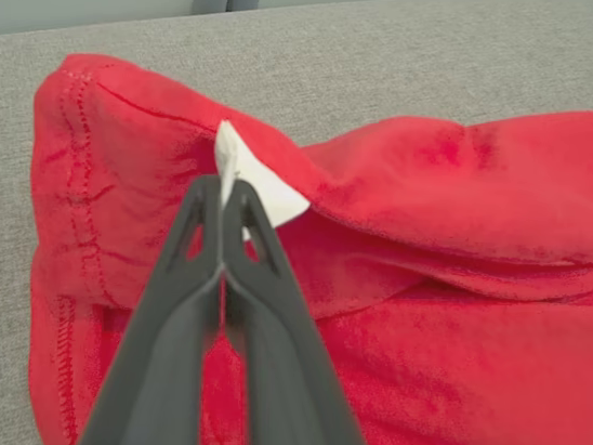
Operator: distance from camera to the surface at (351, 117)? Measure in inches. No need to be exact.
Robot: 10in
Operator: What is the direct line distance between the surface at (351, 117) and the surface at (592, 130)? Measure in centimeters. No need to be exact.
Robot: 10cm
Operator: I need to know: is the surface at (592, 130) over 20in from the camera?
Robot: no
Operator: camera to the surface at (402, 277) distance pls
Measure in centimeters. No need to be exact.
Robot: 19cm
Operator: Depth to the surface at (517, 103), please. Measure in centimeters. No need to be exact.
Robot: 30cm
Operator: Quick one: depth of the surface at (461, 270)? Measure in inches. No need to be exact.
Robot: 8in
